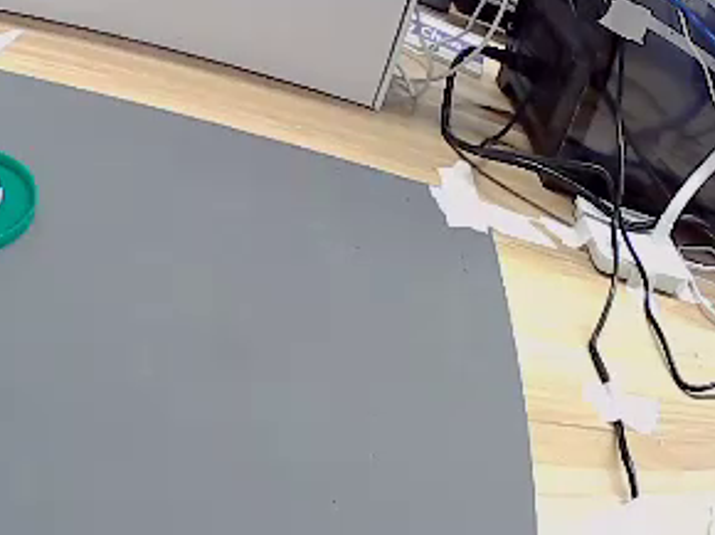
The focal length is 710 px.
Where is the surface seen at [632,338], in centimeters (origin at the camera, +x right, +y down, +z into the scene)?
(18.6, 5.1, 40.2)

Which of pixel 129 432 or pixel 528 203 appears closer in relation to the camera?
pixel 129 432

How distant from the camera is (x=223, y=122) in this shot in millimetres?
443

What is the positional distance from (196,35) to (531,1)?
1.041ft

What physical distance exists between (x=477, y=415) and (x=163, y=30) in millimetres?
370

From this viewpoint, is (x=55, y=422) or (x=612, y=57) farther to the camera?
(x=612, y=57)

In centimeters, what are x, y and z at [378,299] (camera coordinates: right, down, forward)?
(1.1, 1.6, 35.2)

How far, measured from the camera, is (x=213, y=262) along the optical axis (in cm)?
33.2

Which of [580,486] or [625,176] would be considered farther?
[625,176]

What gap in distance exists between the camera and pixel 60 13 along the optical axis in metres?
0.486

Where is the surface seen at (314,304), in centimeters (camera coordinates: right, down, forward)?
(-2.0, 1.7, 33.3)

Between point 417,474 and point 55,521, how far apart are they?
0.142 metres

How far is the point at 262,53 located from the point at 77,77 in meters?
0.141

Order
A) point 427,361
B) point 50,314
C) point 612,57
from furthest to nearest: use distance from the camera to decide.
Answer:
1. point 612,57
2. point 427,361
3. point 50,314

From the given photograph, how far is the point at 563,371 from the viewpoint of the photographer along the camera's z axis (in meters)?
0.354

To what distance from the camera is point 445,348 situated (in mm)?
338

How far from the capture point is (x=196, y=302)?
1.011 ft

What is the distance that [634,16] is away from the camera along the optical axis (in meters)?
0.431

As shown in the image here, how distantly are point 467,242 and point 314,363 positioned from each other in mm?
157

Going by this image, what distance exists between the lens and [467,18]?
0.844m

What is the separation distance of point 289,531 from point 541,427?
14.3 centimetres

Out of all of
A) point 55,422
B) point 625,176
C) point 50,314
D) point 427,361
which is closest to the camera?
point 55,422

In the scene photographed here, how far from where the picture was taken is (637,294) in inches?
17.65
